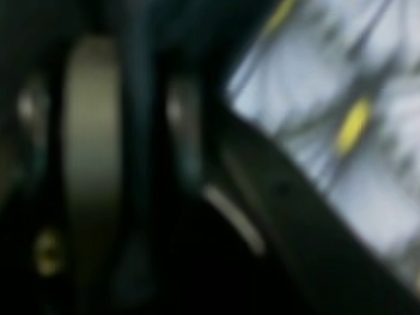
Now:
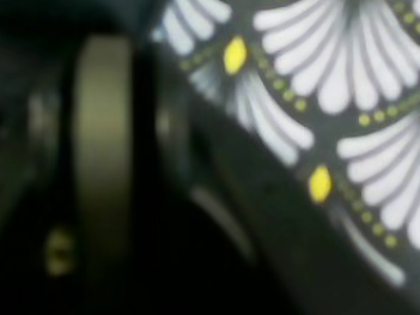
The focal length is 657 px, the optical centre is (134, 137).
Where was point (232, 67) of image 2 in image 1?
out of view
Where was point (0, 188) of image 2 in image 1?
on the gripper
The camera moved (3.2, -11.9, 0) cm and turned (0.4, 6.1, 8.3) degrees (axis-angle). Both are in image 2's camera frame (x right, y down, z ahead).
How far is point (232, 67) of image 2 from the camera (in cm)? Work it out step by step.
Match in image 1: out of view, so can't triangulate
Depth ≈ 13.0 cm
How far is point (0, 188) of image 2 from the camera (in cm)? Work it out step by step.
Match in image 1: it moves with the camera, so can't triangulate
Depth ≈ 8.3 cm
